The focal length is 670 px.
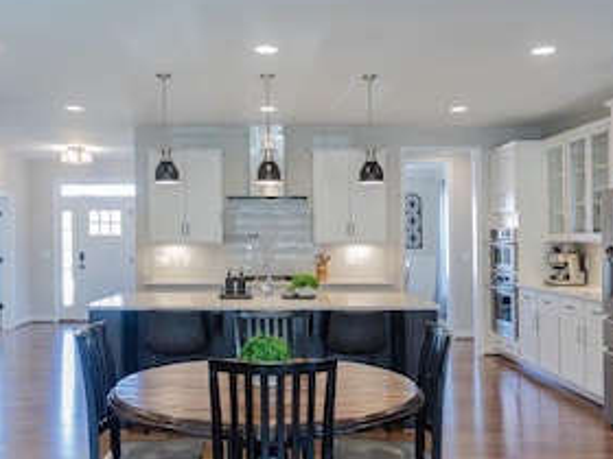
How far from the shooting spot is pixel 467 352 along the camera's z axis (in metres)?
8.18

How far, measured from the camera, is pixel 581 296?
5.88 metres

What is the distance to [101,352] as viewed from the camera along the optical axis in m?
3.06

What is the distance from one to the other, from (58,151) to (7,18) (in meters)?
6.21

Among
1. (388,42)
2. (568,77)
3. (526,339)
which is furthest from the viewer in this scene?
(526,339)

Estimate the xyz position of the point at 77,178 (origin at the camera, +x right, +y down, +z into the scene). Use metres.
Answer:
(-3.71, -0.83, 10.58)

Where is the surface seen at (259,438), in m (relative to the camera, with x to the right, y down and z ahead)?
(-0.17, 0.72, 2.30)

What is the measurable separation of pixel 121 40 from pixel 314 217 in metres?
3.66

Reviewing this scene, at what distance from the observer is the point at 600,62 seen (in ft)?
17.1

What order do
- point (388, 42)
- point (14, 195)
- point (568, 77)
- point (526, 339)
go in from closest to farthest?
point (388, 42), point (568, 77), point (526, 339), point (14, 195)

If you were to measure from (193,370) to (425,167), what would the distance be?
7164 millimetres

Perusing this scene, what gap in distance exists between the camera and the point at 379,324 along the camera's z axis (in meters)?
4.88

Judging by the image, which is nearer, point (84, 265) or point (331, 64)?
point (331, 64)

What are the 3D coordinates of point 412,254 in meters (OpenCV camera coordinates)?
(1.51, 0.37, 10.06)

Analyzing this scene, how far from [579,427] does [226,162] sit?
173 inches

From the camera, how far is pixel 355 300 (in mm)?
5363

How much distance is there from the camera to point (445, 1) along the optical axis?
3755mm

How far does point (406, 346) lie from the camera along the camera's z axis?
17.0 feet

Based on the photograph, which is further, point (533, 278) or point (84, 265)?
point (84, 265)

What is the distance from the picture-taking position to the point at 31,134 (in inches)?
315

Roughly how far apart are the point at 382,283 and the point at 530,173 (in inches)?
75.9

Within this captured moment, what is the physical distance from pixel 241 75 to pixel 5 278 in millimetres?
6457

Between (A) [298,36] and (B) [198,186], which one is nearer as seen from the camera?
(A) [298,36]
